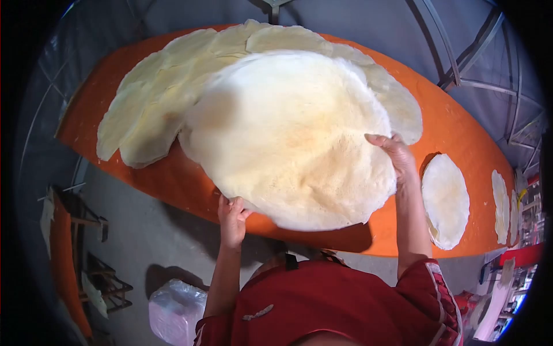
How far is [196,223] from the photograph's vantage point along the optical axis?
3.317 ft

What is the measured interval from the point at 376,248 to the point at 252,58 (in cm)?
54.9

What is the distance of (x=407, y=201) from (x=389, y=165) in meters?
0.083

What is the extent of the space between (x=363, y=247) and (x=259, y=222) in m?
0.308

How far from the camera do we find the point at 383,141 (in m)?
0.261

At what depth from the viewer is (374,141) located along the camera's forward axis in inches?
10.69

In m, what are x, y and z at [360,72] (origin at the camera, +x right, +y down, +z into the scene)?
(0.115, -0.152, 0.217)

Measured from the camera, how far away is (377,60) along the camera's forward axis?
65.2 cm

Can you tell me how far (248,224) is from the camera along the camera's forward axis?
447 millimetres

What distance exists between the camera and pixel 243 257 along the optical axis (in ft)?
3.756

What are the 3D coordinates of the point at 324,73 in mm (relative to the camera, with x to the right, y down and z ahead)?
(53, -130, 200)

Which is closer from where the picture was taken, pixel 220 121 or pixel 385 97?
pixel 220 121

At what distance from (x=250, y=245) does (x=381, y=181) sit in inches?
40.70

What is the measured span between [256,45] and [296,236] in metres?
0.760

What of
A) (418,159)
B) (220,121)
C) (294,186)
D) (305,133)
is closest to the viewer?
(220,121)

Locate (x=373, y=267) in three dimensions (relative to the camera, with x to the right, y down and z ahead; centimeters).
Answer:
(66.9, 69.9, 105.3)

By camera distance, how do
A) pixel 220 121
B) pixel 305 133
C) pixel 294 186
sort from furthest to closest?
pixel 294 186, pixel 305 133, pixel 220 121

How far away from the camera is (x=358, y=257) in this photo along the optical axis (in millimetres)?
1033

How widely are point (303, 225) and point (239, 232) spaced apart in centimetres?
14.2

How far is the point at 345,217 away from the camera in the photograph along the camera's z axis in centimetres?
32.2

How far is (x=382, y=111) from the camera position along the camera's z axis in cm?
25.2

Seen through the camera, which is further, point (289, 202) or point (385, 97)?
point (385, 97)
